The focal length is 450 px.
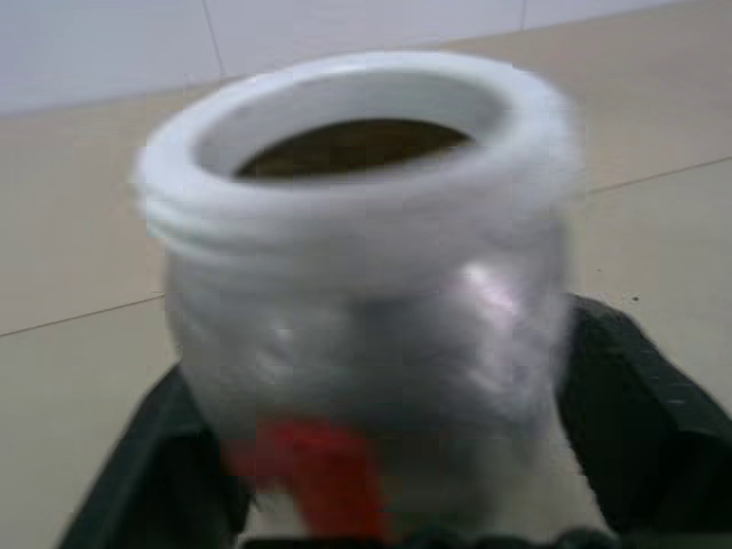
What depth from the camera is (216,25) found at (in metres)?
0.52

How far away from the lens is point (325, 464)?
0.220 feet

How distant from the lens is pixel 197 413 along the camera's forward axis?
0.217ft

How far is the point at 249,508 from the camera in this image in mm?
75

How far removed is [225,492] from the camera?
71 mm

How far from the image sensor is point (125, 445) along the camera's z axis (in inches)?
2.43

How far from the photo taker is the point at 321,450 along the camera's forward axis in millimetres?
66
